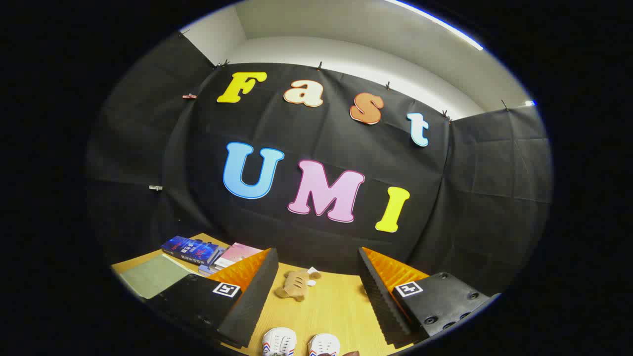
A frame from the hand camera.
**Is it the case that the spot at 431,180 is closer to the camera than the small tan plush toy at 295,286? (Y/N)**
N

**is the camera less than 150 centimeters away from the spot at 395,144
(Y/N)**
Y

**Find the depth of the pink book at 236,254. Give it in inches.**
23.0 inches

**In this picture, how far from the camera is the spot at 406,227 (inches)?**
33.1 inches

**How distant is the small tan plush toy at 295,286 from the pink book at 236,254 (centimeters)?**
29.9 centimeters

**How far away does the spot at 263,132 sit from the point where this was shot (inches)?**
33.6 inches

